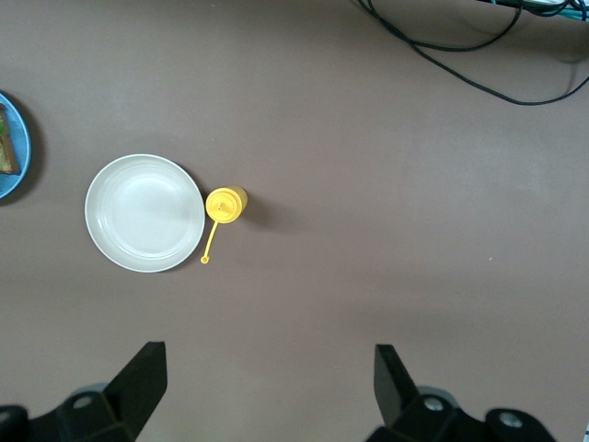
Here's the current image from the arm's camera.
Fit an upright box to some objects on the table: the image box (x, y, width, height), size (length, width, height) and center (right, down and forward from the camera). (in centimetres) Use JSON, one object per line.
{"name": "yellow squeeze bottle", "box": [201, 186, 47, 78], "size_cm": [10.8, 4.6, 15.2], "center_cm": [-11.0, -0.3, 54.2]}
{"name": "white plate", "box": [85, 154, 120, 119], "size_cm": [19.4, 19.0, 2.1], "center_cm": [-25.0, -1.1, 60.5]}

